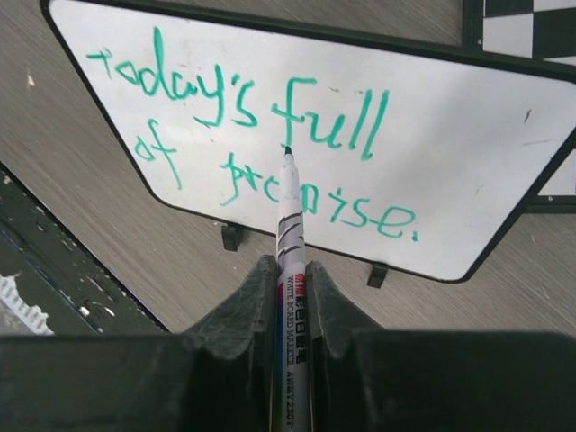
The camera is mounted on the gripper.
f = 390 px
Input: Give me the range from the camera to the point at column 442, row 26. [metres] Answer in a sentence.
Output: It's about 0.331 meters away.
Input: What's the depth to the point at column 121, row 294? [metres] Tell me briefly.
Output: About 0.439 meters from the camera.
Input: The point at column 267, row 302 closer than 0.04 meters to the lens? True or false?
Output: false
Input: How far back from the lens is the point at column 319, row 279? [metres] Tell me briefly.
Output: Depth: 0.117 meters.
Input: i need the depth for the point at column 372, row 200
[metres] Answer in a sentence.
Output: It's about 0.269 meters away.
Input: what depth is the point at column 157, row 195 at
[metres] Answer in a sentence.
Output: It's 0.378 meters away.
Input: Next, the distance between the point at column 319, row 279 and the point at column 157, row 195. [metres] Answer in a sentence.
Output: I get 0.297 meters.
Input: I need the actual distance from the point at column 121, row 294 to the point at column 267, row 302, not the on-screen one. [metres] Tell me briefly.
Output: Around 0.389 meters.
